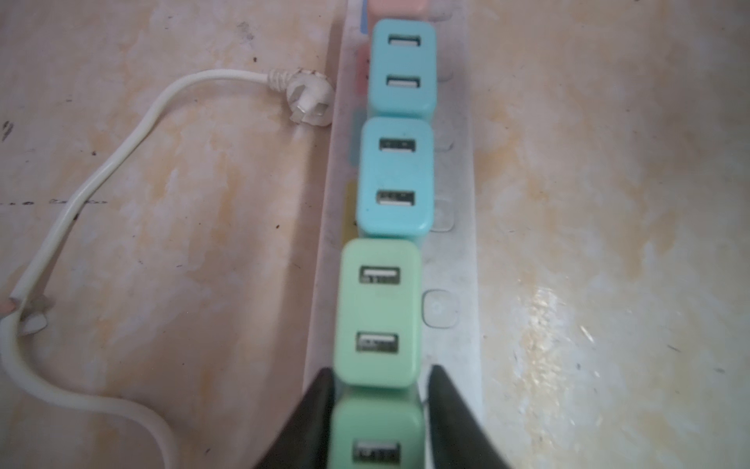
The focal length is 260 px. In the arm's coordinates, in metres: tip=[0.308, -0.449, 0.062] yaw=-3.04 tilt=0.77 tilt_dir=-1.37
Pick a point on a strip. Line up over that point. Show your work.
Strip: pixel (458, 260)
Going straight down, the gripper lands at: (378, 384)
Offset right in the image ≈ 0.036 m
Offset up in the image ≈ 0.046 m
Image right, in the arm's axes = (cos(yaw), sin(yaw)) = (cos(-3.04), sin(-3.04)) = (-0.995, -0.101)
Image up, in the arm's axes = (-sin(yaw), cos(yaw)) = (0.101, -0.995)
Move = offset right · image right + offset up · image up = 0.036 · (-0.995, -0.101) + 0.046 · (0.101, -0.995) = (-0.031, -0.049) m
Goal = tip + move = (0.308, -0.449) + (-0.031, -0.049) = (0.277, -0.498) m
Length of the move = √((-0.031)² + (-0.049)²) = 0.058 m
Lined up before moving (within 0.02 m)? 0.058 ≥ 0.02, so no
